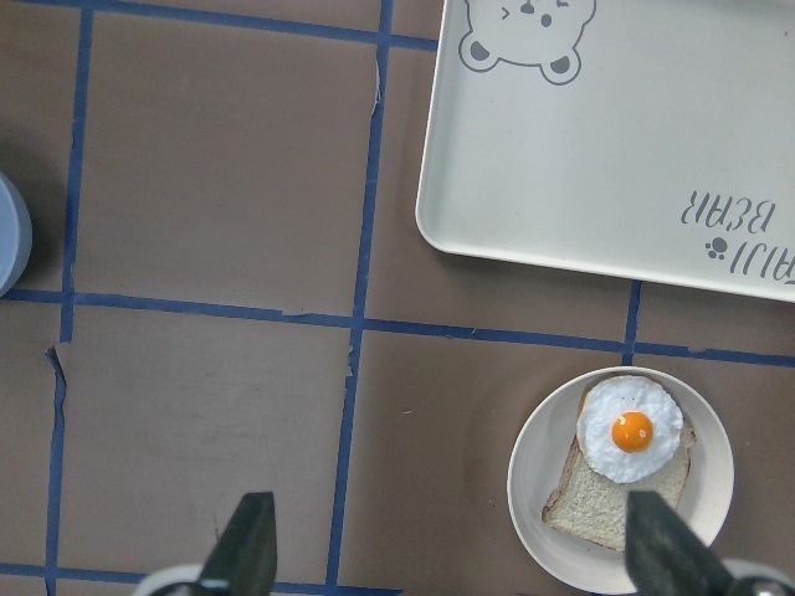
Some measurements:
Is the gripper going to be short of the fried egg at 630,421 even after moving 70 centimetres in the direction it points?
No
Say whether the arm needs to shift left or right to align with the plate at 591,568.
Right
Please give the horizontal and the vertical move that line up the jaws with the bread at 586,508. (Unit: cm) Say it as you would aloud.
Fifteen centimetres right, sixteen centimetres down
by how far is the plate at 591,568 above or below the gripper axis in the wrist cam image
(Unit: cm) Say it as you would aloud.
Twenty-two centimetres down
Measured only along the gripper's pointing direction, how far away from the fingertips is the plate at 591,568? (Unit: cm) Say it as you would aloud.
Thirty-three centimetres
How far must I translate sideways so my jaws align with the fried egg at 630,421? (Unit: cm) Say it as you would aloud.
Eighteen centimetres right
How far forward must the end effector still travel before its fingertips draw even with the bread at 586,508? (Unit: cm) Say it as you would aloud.
Thirty-two centimetres
